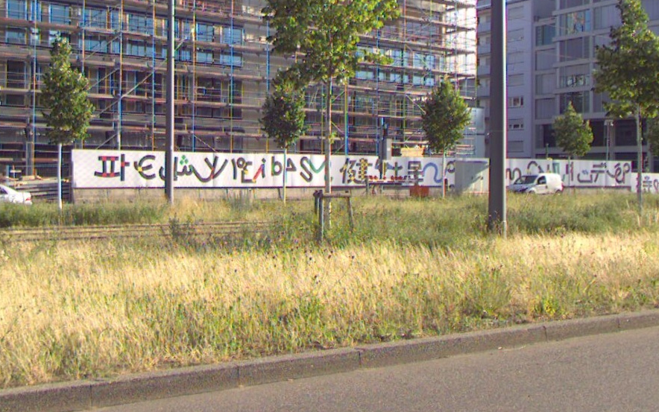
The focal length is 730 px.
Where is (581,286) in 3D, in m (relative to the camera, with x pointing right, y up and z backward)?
(2.63, -0.80, -8.38)

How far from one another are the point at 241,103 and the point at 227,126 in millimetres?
3470

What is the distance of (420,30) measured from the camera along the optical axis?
66.2 metres

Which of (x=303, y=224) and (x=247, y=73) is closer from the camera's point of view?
(x=303, y=224)

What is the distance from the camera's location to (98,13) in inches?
1838

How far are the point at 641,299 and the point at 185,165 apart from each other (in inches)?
1472

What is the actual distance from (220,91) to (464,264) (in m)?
44.8

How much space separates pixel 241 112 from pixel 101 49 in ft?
38.3

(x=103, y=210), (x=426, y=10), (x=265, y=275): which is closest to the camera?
(x=265, y=275)

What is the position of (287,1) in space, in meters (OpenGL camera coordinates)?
(-0.78, 3.59, -13.25)

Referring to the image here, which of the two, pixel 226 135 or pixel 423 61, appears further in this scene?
pixel 423 61

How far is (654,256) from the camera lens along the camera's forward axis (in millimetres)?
10316

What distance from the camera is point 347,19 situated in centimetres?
1245

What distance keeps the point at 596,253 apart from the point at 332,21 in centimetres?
592

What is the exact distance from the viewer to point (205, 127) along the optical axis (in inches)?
2038

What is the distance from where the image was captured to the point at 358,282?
8058 millimetres

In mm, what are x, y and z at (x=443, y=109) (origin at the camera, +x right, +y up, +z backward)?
(5383, 4527, -36622)

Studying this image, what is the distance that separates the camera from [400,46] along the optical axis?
202ft

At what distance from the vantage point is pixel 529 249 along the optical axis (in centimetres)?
1096

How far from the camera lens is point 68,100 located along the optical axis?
965 inches

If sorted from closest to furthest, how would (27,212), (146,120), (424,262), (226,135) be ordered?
(424,262), (27,212), (146,120), (226,135)

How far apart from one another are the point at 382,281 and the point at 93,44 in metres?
42.9

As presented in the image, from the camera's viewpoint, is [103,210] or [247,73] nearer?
[103,210]
